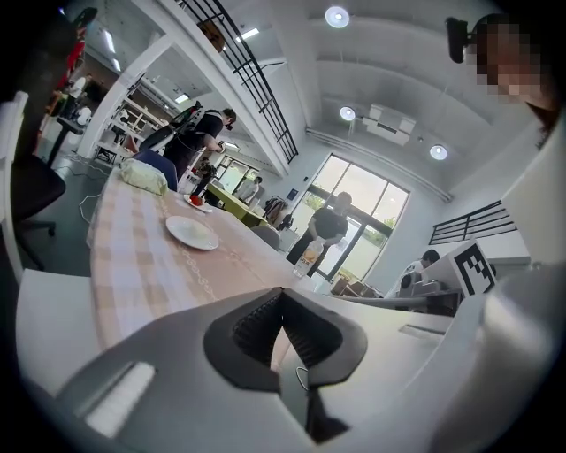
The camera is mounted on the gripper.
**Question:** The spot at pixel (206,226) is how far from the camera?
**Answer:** Around 41.9 cm

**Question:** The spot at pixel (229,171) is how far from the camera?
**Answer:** Around 564.3 cm

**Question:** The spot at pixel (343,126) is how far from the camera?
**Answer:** Around 424.3 cm

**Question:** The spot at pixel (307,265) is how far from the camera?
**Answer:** Around 54.5 cm

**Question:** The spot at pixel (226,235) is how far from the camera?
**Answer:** Around 47.3 cm

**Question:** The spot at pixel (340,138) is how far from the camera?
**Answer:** Around 423.6 cm

